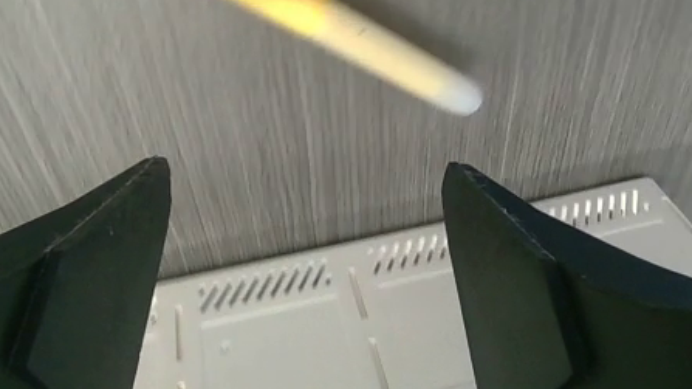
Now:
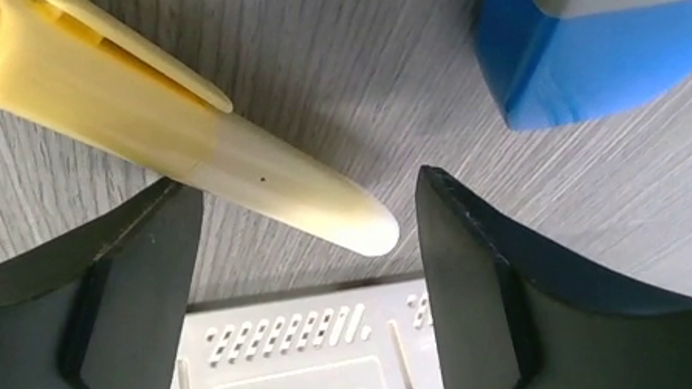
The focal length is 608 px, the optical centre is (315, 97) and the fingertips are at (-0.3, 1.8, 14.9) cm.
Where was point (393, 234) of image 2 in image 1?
[477, 99]
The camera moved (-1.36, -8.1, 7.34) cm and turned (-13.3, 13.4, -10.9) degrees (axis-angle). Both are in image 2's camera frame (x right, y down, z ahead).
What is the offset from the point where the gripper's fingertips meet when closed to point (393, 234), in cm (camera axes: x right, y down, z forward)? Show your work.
Same point in image 1: (477, 99)
Lens distortion: small
Corrected for the turn = (477, 99) rotated by (13.3, -13.4, 10.9) degrees = (343, -25)
Shift in y = -25 - 234 = -259 px
Pixels from centre = -25 - 97 = -122 px
Depth = (focal length * move down - pixels from centre * move ahead) / shift = (608 * (-8.1) - (-122) * 7.34) / (-259) = (-4924.8 - (-895.48)) / (-259) = -4029.32 / (-259) = 15.6 cm
Right of the camera = (x - centre x) * depth / focal length = (393 - 315) * 15.6 / 608 = 2.0 cm
Down from the camera = (y - centre y) * depth / focal length = (234 - 97) * 15.6 / 608 = 3.5 cm
Offset = (right, down, depth) - fingertips = (2.0, 3.5, 15.6) - (-0.3, 1.8, 14.9) = (2.3, 1.7, 0.7) cm
If I closed now, would that point be between the fingertips? maybe
